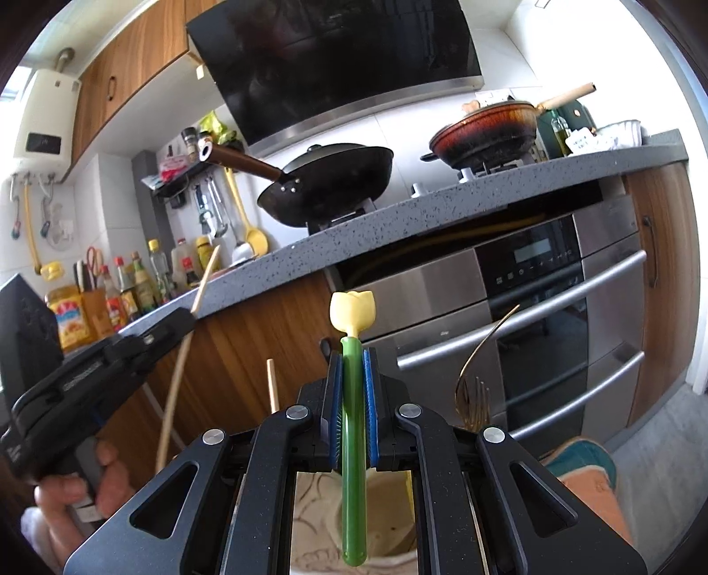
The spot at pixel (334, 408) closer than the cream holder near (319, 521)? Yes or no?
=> Yes.
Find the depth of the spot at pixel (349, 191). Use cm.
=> 57 centimetres.
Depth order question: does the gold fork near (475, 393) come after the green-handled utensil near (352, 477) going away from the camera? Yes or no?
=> Yes.
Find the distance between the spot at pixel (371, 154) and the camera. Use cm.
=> The camera is 54 centimetres from the spot at pixel (371, 154).
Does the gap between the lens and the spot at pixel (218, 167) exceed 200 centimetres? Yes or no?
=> No.
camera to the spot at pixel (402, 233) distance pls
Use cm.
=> 32 centimetres, roughly.
